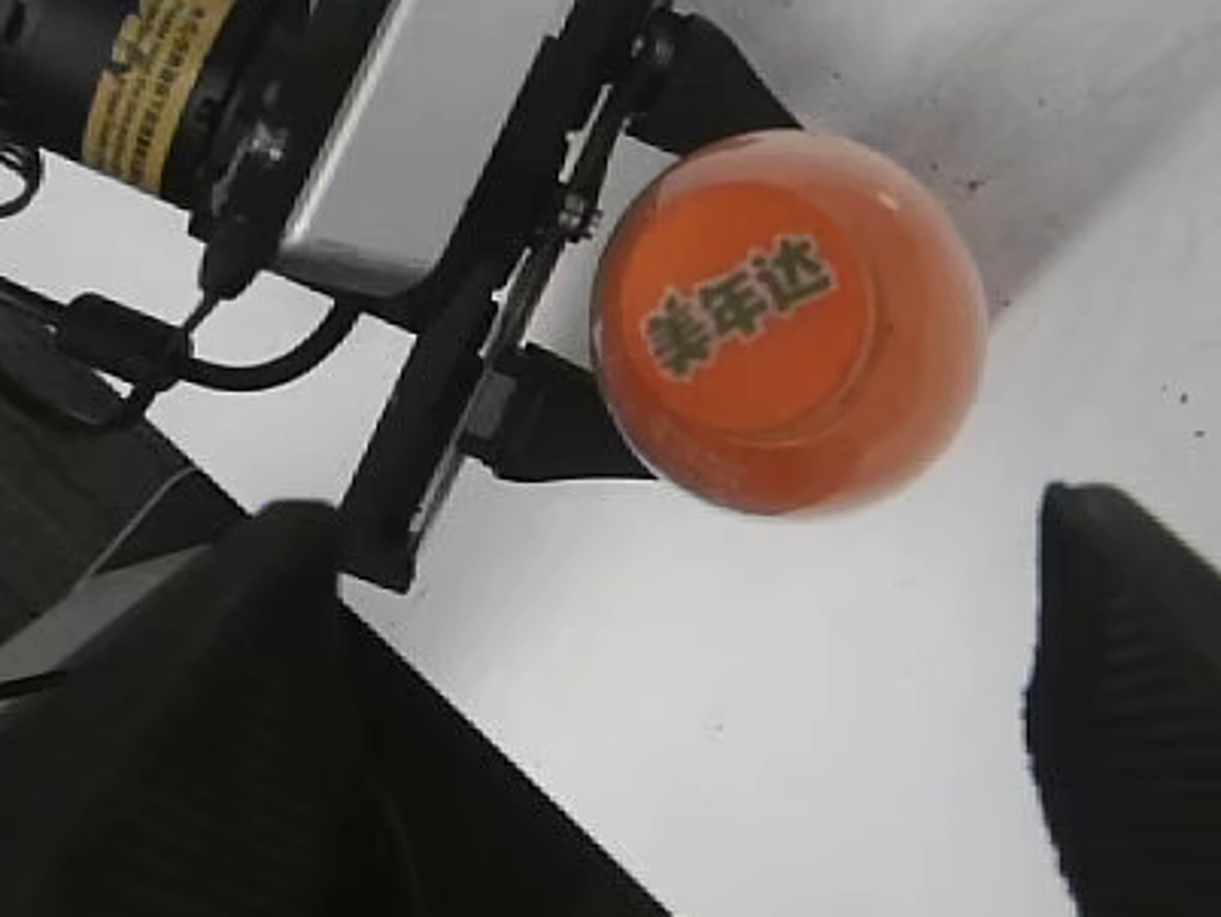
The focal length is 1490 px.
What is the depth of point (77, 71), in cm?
27.1
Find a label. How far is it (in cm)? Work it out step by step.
Pixel: (162, 50)
Edges: (120, 30), (203, 68)
Size in pixels = √((203 − 120)² + (68 − 30)²) = 91 px
True size ≈ 1.6 cm
Depth = focal length × true size ÷ size in pixels = 1490 × 1.6 ÷ 91 = 26.2 cm
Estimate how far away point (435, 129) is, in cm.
21.9
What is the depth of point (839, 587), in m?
0.40
